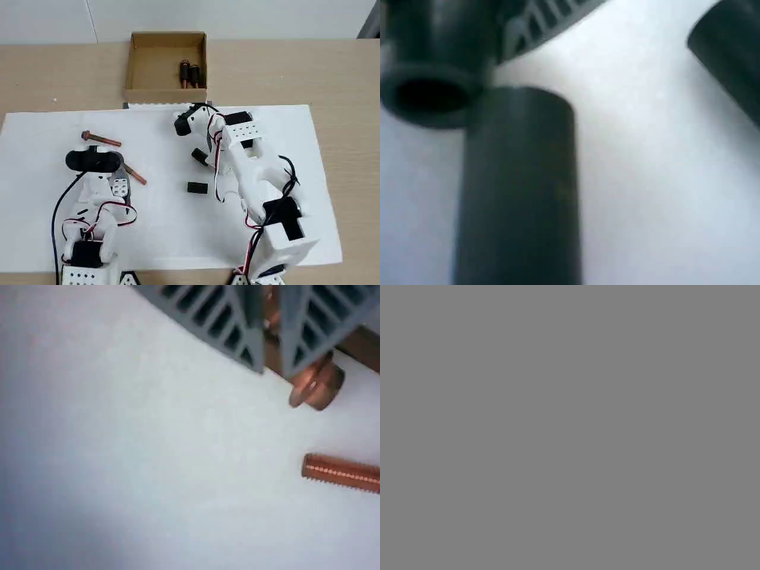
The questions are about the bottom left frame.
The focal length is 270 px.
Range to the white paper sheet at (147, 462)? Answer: roughly 18.7 cm
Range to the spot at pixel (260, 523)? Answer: roughly 17.0 cm
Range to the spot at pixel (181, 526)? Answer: roughly 16.8 cm
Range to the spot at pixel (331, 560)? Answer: roughly 16.1 cm
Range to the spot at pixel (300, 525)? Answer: roughly 16.9 cm
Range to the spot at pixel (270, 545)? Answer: roughly 16.4 cm
